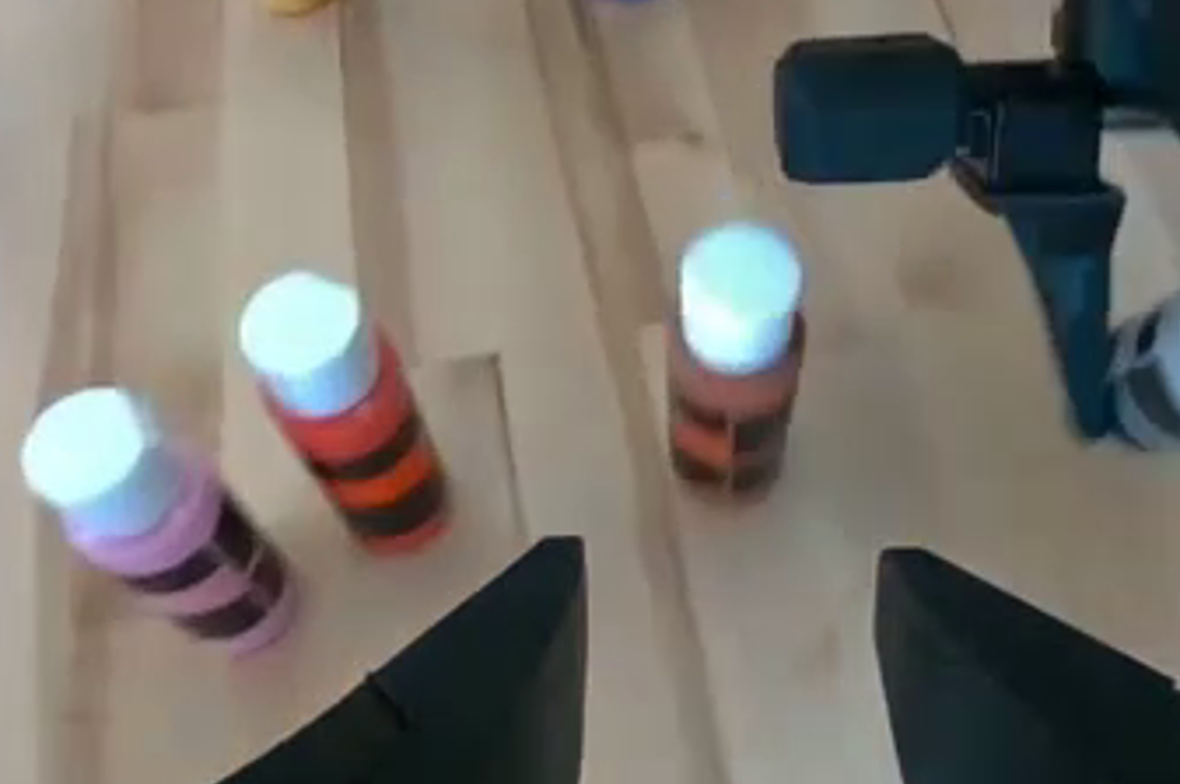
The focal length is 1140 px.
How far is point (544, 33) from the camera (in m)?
0.426
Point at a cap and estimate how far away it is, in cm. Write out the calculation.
Location: (740, 260)
Endpoints: (740, 222), (740, 372)
Apparent size = 372 - 222 = 150 px
Physical size ≈ 3.4 cm
Distance from the camera = focal length · physical size / apparent size = 1140 · 3.4 / 150 = 25.8 cm
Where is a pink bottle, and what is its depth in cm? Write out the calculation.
Location: (155, 523)
Endpoints: (115, 571), (211, 470)
Apparent size = √((211 - 115)² + (571 - 470)²) = 139 px
Physical size ≈ 3.0 cm
Distance from the camera = focal length · physical size / apparent size = 1140 · 3.0 / 139 = 24.6 cm
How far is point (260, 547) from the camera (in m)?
0.294
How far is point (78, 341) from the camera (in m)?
0.367
